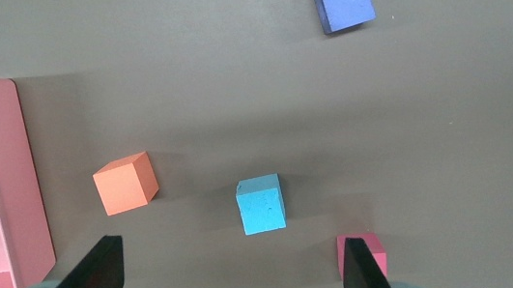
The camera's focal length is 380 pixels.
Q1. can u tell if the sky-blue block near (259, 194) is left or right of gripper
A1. right

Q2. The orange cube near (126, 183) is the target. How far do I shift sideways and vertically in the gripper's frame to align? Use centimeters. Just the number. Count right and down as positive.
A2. (-17.1, 7.4)

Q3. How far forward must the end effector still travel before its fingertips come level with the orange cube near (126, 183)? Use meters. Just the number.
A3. 0.337

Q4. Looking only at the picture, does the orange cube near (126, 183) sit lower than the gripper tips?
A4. no

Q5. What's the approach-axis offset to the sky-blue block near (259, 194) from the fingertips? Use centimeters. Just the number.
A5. 33.2

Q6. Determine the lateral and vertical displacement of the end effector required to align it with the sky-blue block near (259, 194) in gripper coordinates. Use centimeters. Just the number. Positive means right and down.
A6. (1.0, 8.8)

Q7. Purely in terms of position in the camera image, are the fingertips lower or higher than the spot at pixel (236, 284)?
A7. higher

